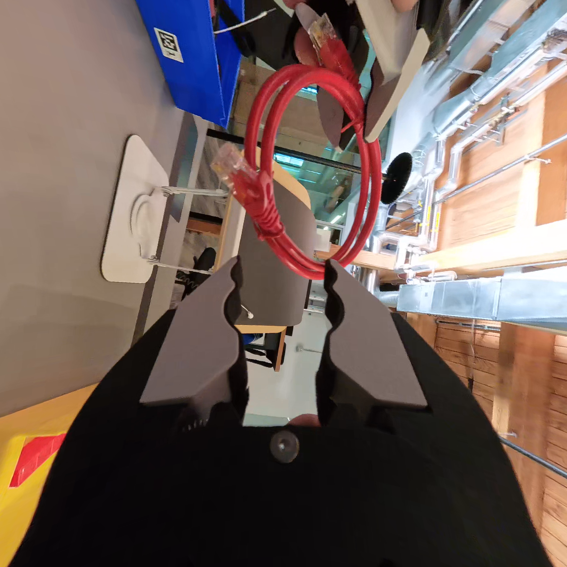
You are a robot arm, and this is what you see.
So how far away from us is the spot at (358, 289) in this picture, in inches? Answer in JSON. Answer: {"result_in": 4.1}
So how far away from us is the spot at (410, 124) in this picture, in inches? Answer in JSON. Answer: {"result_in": 131.1}
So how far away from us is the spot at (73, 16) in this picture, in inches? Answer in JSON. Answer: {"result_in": 9.1}
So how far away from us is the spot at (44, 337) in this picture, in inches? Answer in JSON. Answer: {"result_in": 10.3}
